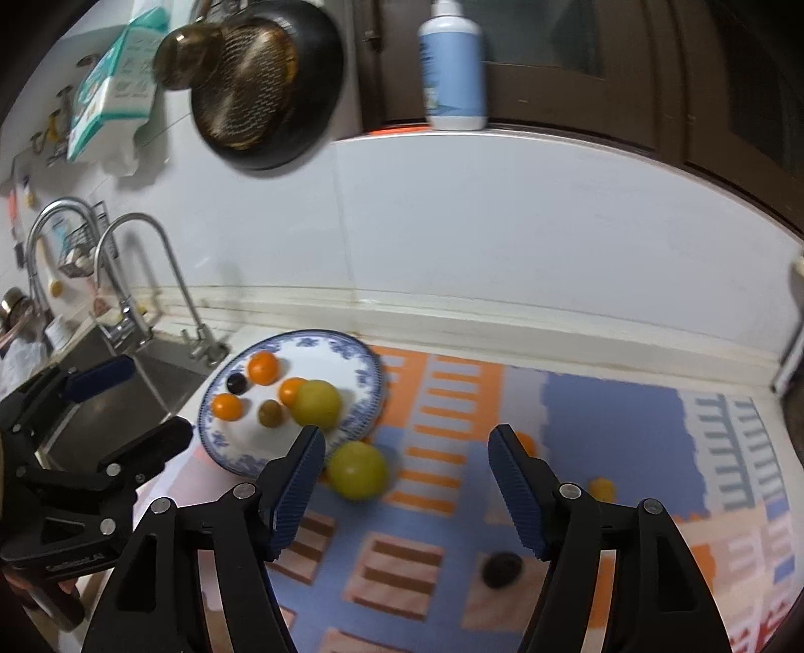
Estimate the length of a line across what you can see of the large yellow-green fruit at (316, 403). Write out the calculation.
Real size ≈ 4.3 cm
Edges: (295, 398), (340, 410)
Size in the image = √((340 - 295)² + (410 - 398)²) = 47 px
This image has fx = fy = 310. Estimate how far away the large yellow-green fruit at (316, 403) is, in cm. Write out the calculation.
Distance from the camera = focal length × real size / size in the image = 310 × 4.3 / 47 = 28.4 cm
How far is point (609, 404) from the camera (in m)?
0.28
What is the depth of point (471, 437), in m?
0.27
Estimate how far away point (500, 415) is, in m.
0.29
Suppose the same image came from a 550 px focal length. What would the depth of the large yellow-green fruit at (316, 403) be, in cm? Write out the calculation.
Distance from the camera = focal length × real size / size in the image = 550 × 4.3 / 47 = 50.3 cm
